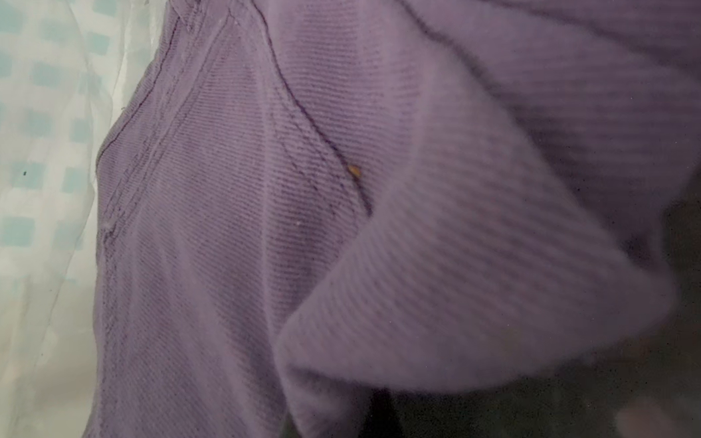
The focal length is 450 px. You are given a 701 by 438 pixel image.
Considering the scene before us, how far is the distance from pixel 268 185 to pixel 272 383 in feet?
0.151

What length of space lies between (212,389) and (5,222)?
0.479m

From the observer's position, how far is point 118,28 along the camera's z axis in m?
0.586

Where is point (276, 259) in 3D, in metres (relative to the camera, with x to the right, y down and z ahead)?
(-0.018, 0.009, 0.112)

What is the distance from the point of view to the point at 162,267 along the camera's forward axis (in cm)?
15.9

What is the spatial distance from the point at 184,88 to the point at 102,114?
464mm

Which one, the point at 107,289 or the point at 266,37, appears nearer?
the point at 266,37

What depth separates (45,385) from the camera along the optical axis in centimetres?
27.8

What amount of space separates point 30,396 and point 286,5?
10.90 inches

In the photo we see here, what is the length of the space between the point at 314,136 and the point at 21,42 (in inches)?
23.46

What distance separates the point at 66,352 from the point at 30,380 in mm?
28

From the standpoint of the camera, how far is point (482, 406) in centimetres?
9.5

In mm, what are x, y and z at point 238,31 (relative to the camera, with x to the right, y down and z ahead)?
(-37, -57, 138)

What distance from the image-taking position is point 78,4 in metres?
0.558

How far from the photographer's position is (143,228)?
0.180m

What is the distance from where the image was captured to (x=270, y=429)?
0.372 feet

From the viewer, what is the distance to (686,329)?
0.069 meters

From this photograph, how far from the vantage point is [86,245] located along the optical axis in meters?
0.520

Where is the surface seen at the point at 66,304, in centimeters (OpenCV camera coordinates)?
(-21.7, 5.8, 34.9)
